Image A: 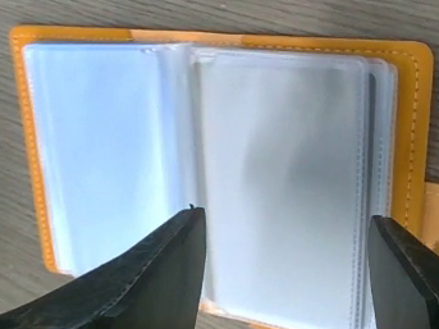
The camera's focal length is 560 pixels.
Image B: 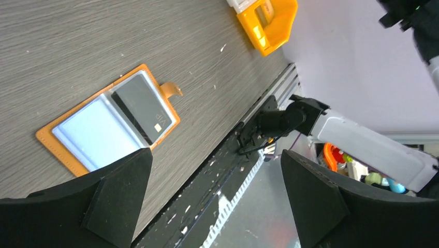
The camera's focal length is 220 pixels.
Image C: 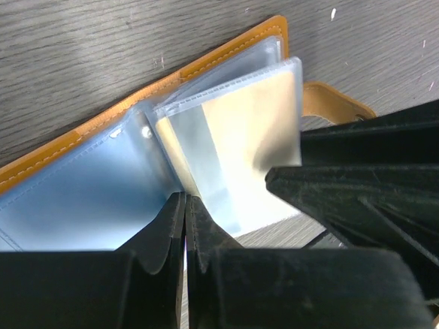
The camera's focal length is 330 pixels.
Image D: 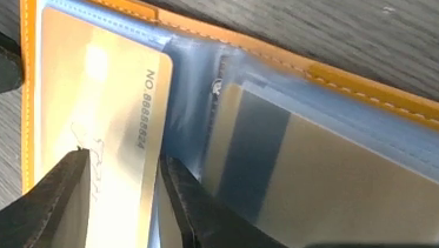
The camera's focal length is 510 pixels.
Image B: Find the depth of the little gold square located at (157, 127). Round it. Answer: roughly 32 centimetres
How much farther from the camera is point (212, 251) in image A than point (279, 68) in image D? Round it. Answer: 7 centimetres
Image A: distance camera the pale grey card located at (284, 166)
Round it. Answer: roughly 17 centimetres
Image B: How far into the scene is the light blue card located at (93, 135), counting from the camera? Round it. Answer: roughly 26 centimetres
